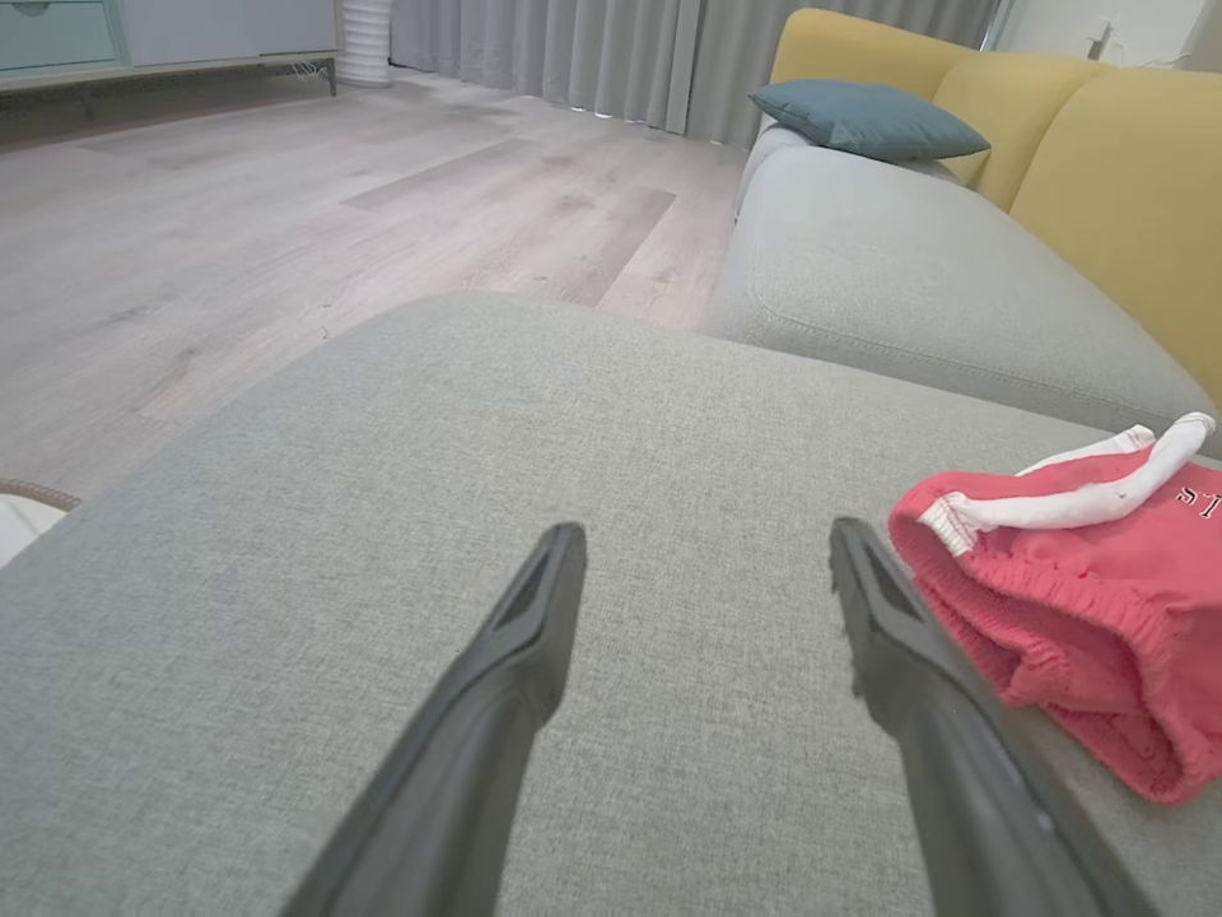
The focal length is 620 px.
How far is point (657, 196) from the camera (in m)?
2.18
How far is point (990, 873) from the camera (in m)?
0.06
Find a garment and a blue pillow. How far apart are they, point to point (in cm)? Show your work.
Garment: pixel (1162, 611), depth ≈ 19.2 cm
Blue pillow: pixel (862, 119), depth ≈ 149.2 cm
Offset in the image plane ≈ 96.1 cm
Depth offset = 149.2 - 19.2 = 130.0 cm
Distance = √(offset in the image plane² + depth offset²) = √(96.1² + 130.0²) = 161.7 cm
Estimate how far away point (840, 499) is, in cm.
29.6
